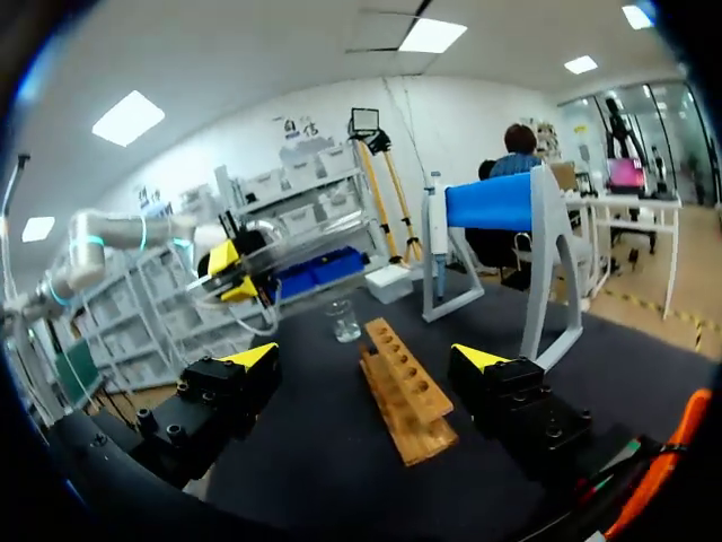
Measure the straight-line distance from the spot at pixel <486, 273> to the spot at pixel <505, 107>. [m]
2.94
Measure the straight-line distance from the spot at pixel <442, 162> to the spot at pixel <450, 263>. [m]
1.27
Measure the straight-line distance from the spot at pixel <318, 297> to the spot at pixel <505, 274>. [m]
1.79
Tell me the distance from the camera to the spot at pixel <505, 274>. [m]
1.90
